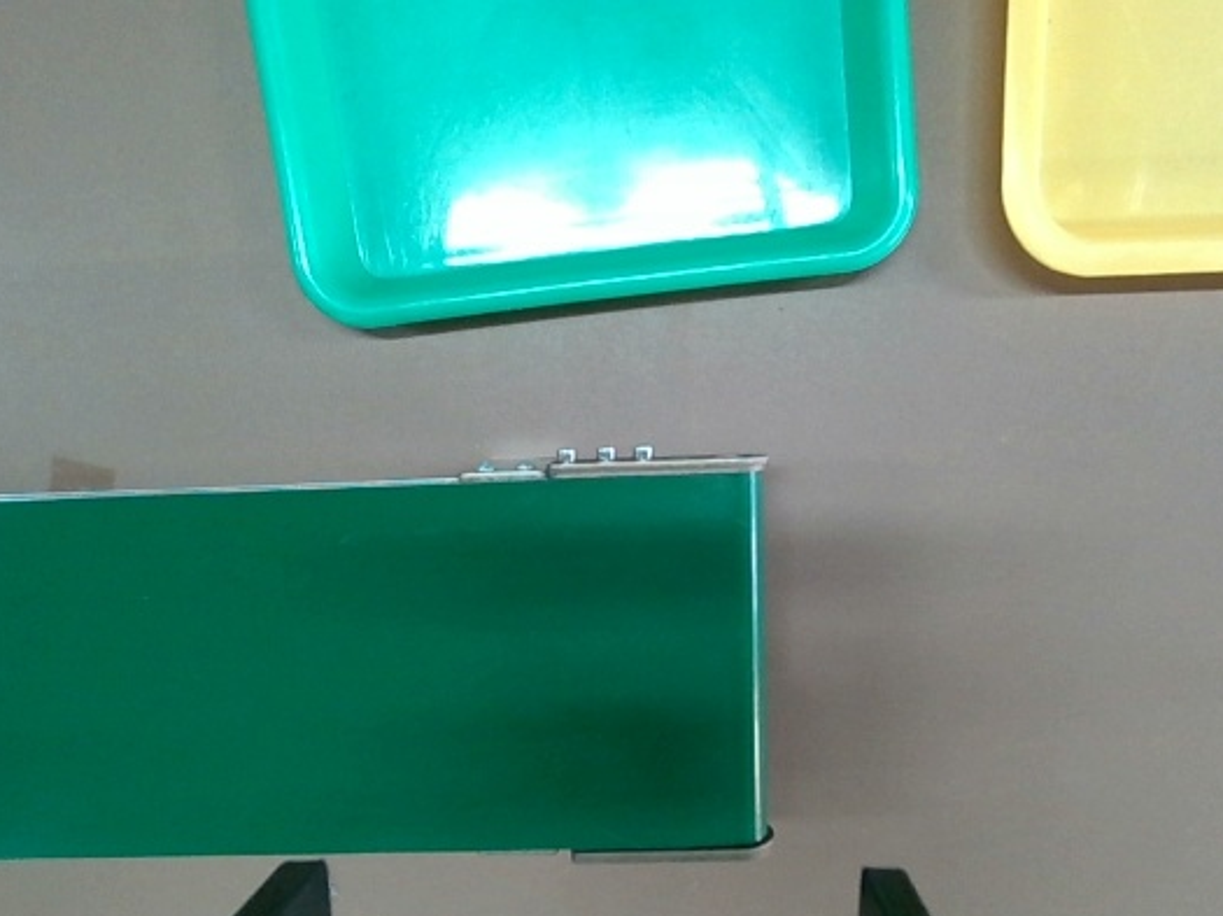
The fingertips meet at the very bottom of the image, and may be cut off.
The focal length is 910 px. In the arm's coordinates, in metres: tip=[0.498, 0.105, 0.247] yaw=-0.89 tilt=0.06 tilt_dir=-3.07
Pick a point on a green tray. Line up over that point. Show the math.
Green tray: at (585, 152)
Going straight down, the gripper lands at: (646, 639)
Offset right in the image ≈ -0.025 m
Offset up in the image ≈ 0.194 m
Image right, in the arm's axes = (cos(yaw), sin(yaw)) = (cos(-0.89), sin(-0.89)) = (0.629, -0.777)
Image up, in the arm's axes = (-sin(yaw), cos(yaw)) = (0.777, 0.629)
Move = offset right · image right + offset up · image up = -0.025 · (0.629, -0.777) + 0.194 · (0.777, 0.629) = (0.135, 0.141) m
New position = tip + move = (0.498, 0.105) + (0.135, 0.141) = (0.633, 0.246) m
Distance to move = √(0.135² + 0.141²) = 0.195 m
Lined up before the move (within 0.02 m)? 0.195 ≥ 0.02, so no
